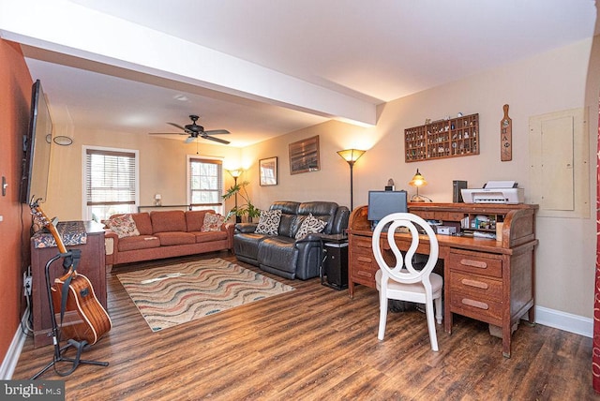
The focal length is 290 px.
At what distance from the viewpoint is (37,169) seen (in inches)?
96.4

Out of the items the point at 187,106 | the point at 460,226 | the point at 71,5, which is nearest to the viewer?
the point at 71,5

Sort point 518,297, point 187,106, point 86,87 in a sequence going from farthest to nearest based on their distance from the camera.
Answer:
point 187,106
point 86,87
point 518,297

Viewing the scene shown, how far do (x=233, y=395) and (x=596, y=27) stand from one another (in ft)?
12.0

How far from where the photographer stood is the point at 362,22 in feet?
7.08

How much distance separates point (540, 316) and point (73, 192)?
684 centimetres

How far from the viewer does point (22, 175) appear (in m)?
2.31

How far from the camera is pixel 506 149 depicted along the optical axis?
2873 millimetres

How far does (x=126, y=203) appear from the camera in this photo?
5820 millimetres

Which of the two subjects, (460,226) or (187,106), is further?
(187,106)

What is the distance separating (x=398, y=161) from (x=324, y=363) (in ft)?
8.78

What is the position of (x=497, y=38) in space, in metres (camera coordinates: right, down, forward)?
(1.62, -1.32, 2.40)

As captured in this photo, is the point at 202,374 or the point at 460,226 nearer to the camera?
the point at 202,374

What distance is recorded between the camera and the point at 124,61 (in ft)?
7.04

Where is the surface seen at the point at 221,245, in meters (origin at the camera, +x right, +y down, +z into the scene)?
(-1.50, 0.87, 5.64)

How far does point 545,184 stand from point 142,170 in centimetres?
633

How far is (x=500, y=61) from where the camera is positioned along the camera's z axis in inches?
110

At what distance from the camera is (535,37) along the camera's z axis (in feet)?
7.82

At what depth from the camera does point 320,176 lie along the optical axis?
5.04m

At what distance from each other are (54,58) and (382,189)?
377 cm

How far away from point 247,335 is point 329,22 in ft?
8.31

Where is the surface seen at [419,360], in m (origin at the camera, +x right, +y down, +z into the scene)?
(0.84, 1.13, 2.07)
